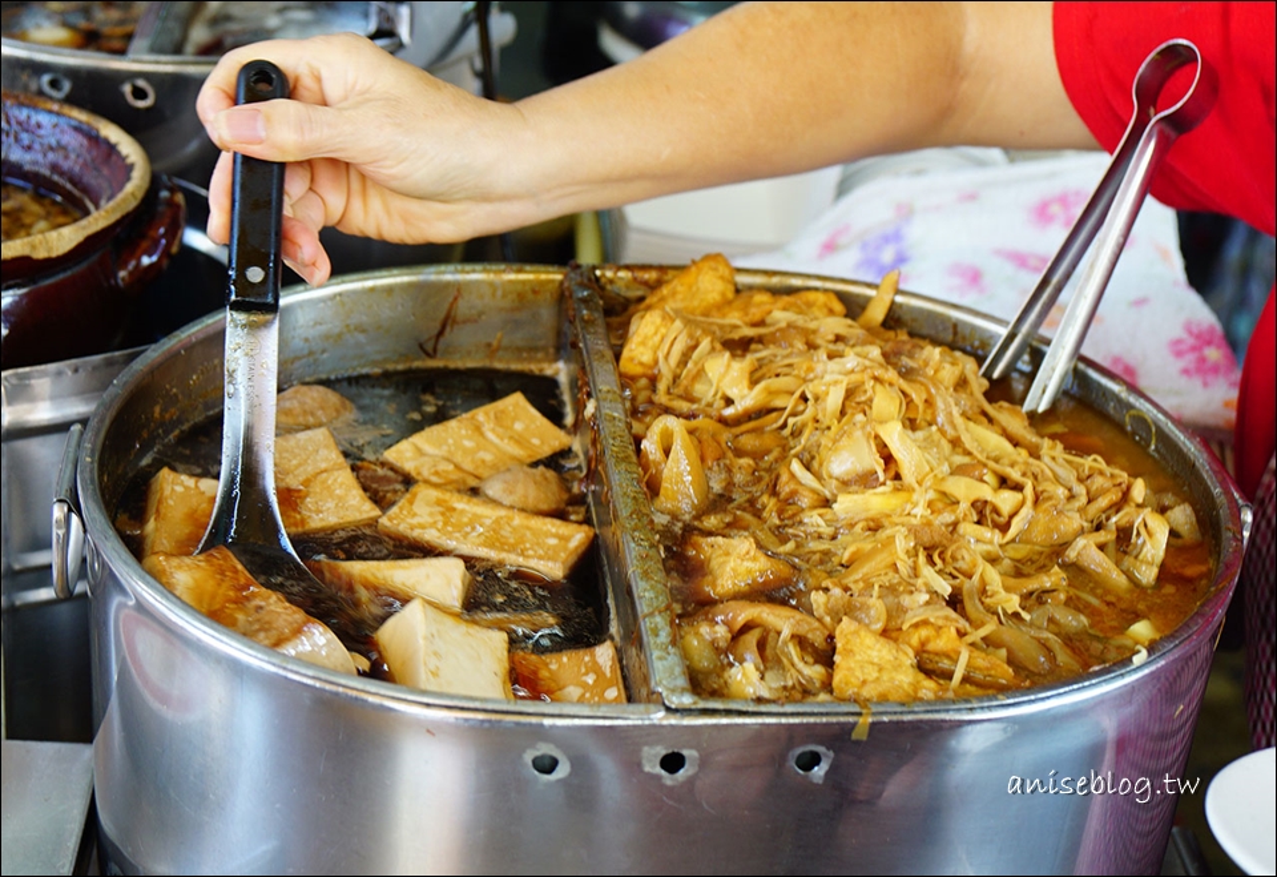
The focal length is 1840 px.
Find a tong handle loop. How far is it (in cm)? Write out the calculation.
Position in the image: (1106, 221)
Endpoints: (1026, 410), (1193, 45)
Apparent size = √((1193 − 1026)² + (410 − 45)²) = 401 px
Actual size ≈ 20.8 cm
Distance from the camera = focal length × actual size ÷ apparent size = 1840 × 20.8 ÷ 401 = 95.4 cm
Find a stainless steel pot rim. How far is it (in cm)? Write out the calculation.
Position in the image: (636, 711)
Endpoints: (85, 511), (1219, 615)
Apparent size = √((1219 − 85)² + (615 − 511)²) = 1139 px
Actual size ≈ 46.1 cm
Distance from the camera = focal length × actual size ÷ apparent size = 1840 × 46.1 ÷ 1139 = 74.5 cm
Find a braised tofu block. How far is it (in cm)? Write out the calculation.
Position in the image: (486, 530)
Endpoints: (387, 511), (584, 551)
Apparent size = √((584 − 387)² + (551 − 511)²) = 201 px
Actual size ≈ 9.7 cm
Distance from the camera = focal length × actual size ÷ apparent size = 1840 × 9.7 ÷ 201 = 88.8 cm
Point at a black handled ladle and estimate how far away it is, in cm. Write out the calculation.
Position in the image: (256, 377)
Endpoints: (248, 65), (264, 584)
Apparent size = √((264 − 248)² + (584 − 65)²) = 519 px
Actual size ≈ 24.0 cm
Distance from the camera = focal length × actual size ÷ apparent size = 1840 × 24.0 ÷ 519 = 85.1 cm
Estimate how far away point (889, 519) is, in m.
0.883
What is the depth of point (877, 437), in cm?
91.0
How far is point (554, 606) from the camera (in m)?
0.864
